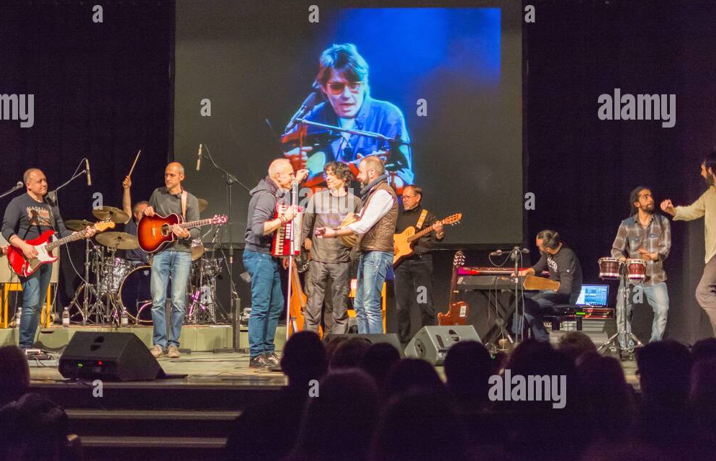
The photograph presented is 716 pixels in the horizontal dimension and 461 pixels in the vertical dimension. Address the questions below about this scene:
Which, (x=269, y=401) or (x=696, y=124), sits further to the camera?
(x=696, y=124)

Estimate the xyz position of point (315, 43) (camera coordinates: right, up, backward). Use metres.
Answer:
(-0.51, 2.24, -11.05)

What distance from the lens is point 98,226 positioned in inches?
331

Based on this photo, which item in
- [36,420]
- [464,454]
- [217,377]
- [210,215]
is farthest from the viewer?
[210,215]

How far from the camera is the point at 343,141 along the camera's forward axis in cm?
1102

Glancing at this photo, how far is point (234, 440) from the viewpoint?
12.4 feet

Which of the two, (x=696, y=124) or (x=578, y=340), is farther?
(x=696, y=124)

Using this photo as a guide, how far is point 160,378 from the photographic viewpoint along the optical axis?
21.0ft

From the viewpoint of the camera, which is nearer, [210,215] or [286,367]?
[286,367]

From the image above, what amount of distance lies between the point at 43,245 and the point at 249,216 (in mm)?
1821

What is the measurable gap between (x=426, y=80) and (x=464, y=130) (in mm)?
755

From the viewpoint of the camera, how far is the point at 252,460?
12.1ft

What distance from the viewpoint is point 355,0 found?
36.2 feet

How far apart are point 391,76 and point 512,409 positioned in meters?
7.21

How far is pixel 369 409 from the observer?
367cm

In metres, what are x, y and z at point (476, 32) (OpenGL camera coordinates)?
(1.40, 2.34, -11.00)

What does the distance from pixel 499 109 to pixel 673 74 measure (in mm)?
1997

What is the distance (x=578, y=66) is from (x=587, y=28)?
0.47m

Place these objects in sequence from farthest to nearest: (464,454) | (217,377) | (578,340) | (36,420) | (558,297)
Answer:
(558,297)
(217,377)
(578,340)
(36,420)
(464,454)

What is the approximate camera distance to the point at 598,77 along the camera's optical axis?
37.4ft

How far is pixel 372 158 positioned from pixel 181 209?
180cm

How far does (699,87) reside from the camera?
9.56 metres

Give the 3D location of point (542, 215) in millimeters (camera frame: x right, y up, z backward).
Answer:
(2323, 185, -11733)
